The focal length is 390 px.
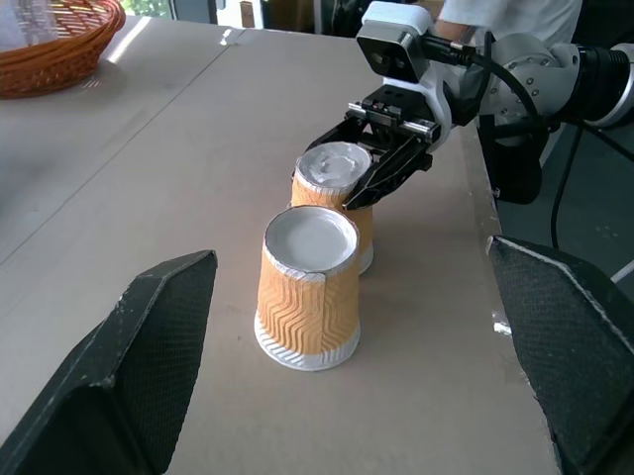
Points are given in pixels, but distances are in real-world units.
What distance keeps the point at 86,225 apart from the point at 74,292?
7.4cm

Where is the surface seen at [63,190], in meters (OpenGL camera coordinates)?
(-0.235, 0.043, -0.360)

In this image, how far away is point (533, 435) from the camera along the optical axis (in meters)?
0.219

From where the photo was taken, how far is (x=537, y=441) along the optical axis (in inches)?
8.50

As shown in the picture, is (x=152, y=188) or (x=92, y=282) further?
(x=152, y=188)

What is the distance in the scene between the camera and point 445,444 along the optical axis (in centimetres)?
21.4

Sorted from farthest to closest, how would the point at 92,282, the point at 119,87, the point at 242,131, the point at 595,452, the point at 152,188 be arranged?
the point at 119,87 → the point at 242,131 → the point at 152,188 → the point at 92,282 → the point at 595,452

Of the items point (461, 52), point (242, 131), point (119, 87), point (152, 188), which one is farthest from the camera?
point (119, 87)

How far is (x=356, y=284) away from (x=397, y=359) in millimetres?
60

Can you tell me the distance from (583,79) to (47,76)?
0.562 meters

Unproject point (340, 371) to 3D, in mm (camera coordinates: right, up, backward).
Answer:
(15, -84, -242)

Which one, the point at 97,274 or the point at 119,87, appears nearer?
the point at 97,274

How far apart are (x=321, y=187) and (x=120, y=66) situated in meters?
0.472

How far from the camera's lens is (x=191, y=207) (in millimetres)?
350

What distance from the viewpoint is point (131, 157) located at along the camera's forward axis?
0.402 meters

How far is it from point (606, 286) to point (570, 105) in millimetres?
312

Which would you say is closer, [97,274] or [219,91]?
[97,274]

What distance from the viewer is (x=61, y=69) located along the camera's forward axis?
1.542 feet

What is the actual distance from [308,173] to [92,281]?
17.8cm

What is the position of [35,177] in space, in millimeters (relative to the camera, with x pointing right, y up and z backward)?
(-270, 57, -371)

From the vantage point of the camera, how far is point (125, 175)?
380 millimetres

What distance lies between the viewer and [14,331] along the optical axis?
0.826ft

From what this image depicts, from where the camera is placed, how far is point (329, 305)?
0.222 m
